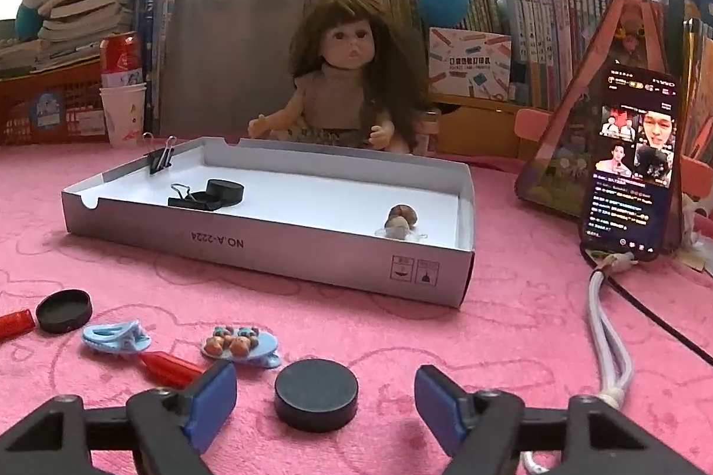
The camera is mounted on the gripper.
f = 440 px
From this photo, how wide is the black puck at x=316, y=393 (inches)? approximately 1.2 in
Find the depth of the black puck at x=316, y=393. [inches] approximately 6.5 in
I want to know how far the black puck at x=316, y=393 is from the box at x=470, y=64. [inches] approximately 21.3 in
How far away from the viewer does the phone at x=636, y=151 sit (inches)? approximately 11.8 in
